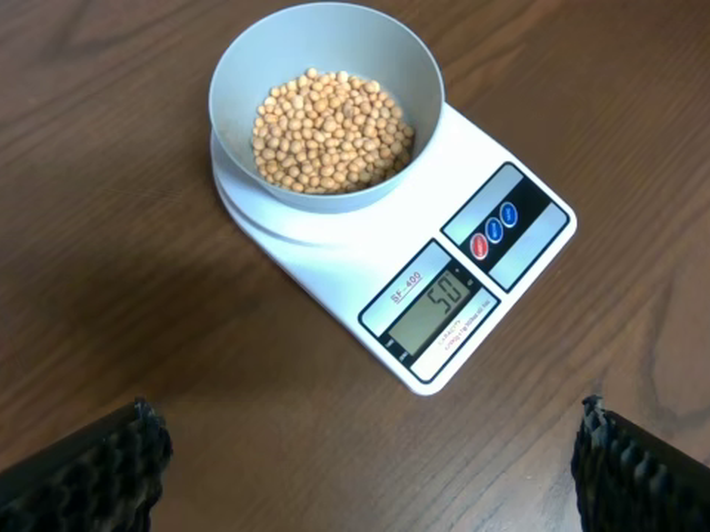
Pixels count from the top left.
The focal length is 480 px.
Pixel (98, 21) or the pale grey bowl located at (327, 102), farther from camera?
A. pixel (98, 21)
B. the pale grey bowl located at (327, 102)
Answer: A
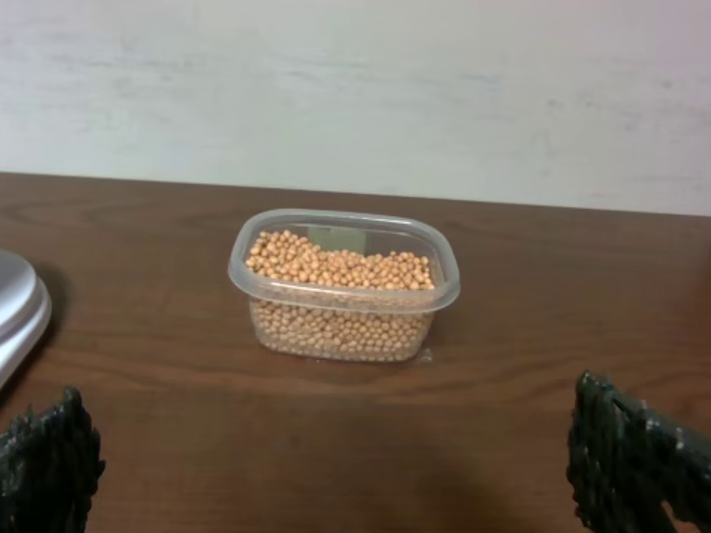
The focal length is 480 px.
Pixel (531, 61) or pixel (379, 336), farther from camera?
A. pixel (531, 61)
B. pixel (379, 336)
Answer: A
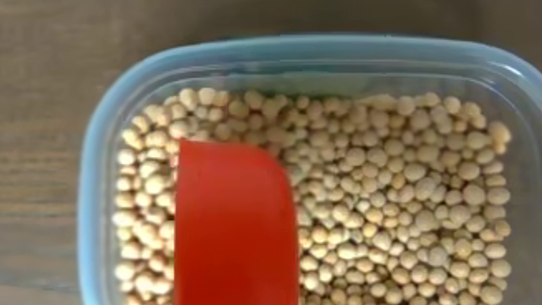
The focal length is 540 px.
Pixel (382, 226) or pixel (93, 133), farther from camera?
A. pixel (382, 226)
B. pixel (93, 133)
Answer: A
